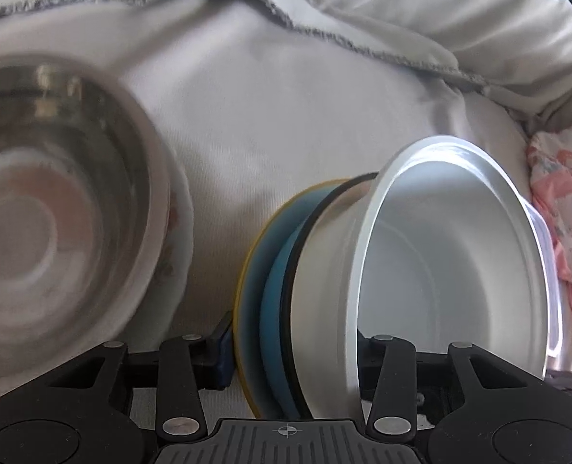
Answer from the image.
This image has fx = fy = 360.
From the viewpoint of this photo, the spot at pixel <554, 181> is 461 millimetres away.
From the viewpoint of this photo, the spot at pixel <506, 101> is 578 millimetres away.
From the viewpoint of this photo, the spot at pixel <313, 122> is 295 millimetres away.
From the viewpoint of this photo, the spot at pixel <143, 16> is 261 millimetres away.
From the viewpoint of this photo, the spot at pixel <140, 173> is 156 millimetres away.
